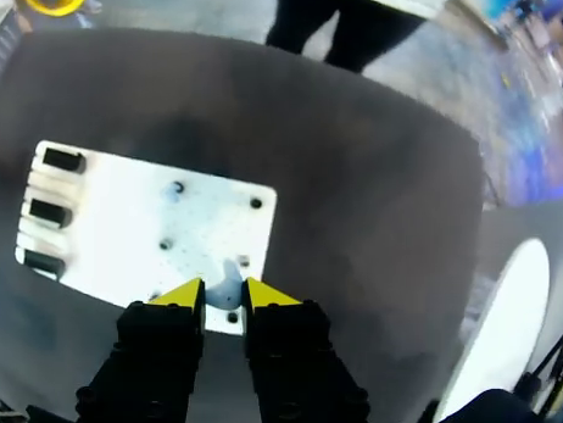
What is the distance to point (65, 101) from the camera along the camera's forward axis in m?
0.216

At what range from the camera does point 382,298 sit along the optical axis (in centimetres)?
29.0

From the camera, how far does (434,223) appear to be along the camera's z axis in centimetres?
31.1

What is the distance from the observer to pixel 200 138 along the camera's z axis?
0.256 meters

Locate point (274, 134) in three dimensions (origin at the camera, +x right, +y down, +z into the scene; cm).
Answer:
(-0.6, -8.3, 27.3)

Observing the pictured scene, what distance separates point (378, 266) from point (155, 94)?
0.328m

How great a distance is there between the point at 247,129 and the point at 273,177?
0.193 ft

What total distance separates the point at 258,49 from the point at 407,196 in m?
0.263

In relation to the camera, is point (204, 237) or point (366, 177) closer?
point (204, 237)

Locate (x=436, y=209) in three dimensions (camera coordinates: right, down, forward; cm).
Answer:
(21.8, 0.2, 31.3)

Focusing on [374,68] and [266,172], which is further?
[374,68]

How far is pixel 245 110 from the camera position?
0.268 m

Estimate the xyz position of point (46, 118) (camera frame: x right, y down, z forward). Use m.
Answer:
(-0.292, -0.114, 0.209)

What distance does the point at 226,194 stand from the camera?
0.251 m

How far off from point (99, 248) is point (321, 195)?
0.246 metres

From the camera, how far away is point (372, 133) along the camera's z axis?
29.9 centimetres

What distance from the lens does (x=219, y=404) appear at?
0.802 ft

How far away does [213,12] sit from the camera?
1.006 m

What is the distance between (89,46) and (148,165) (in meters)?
0.214

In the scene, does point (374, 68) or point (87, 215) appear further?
point (374, 68)
